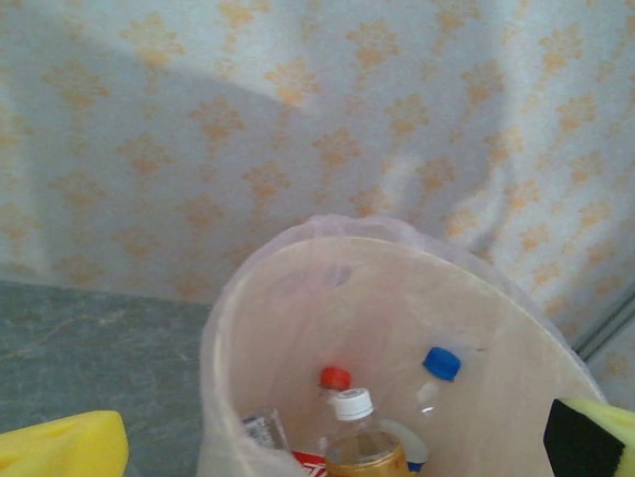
Q1. From the camera's viewpoint, should the red cap at pixel <335, 377> be moved left or right to close the sideways gap to the blue cap at pixel <441, 362>?
A1. right

Q2. If a caption for this image read 'the blue cap at pixel <441, 362> is on the right, the red cap at pixel <335, 377> is on the left', would the caption contain an error?
A2. no

